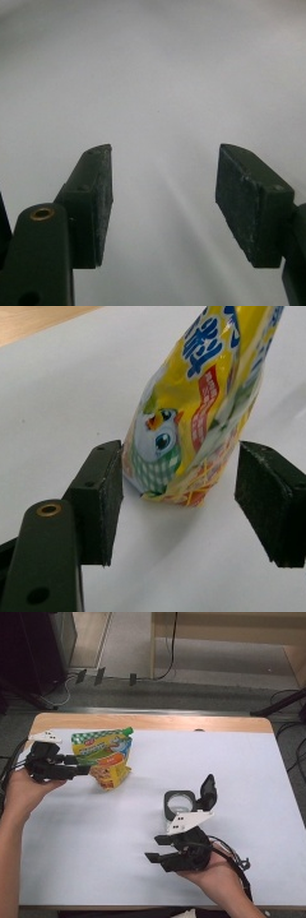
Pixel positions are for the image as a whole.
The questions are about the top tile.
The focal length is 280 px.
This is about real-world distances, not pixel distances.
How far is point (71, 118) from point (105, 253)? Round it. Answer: 11 cm.
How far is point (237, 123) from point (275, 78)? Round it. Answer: 5 cm.
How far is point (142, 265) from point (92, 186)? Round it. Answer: 10 cm.
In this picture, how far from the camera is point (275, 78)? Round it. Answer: 20 cm.
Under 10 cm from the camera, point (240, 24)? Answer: No.
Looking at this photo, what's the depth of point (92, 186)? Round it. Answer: 7 cm.
